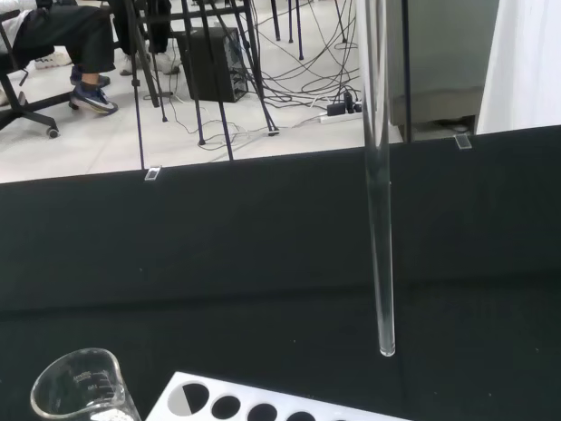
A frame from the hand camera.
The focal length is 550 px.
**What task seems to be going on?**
It looks like a lab task in which a clear glass rod is being held over a black table.

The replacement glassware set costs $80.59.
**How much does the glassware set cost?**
The glassware set costs $80.59.

**Identify whichever of the surface at (165, 52) and the surface at (172, 132) lies farther from the camera.**
The surface at (165, 52).

**Which is more close to camera, the surface at (452, 320) or the surface at (186, 106)?**
The surface at (452, 320).

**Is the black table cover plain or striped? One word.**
Plain

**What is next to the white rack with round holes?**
A clear glass beaker is next to the white rack.

